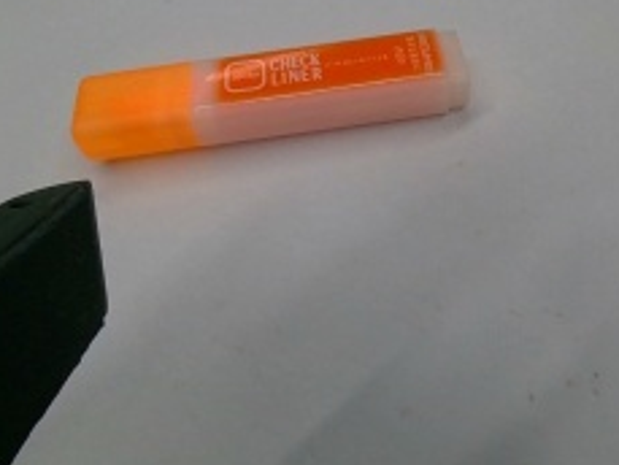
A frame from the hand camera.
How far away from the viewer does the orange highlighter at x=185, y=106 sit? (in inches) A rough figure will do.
7 inches
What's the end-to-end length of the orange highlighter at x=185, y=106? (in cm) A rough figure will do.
12 centimetres
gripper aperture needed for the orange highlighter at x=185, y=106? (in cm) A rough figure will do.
3 centimetres
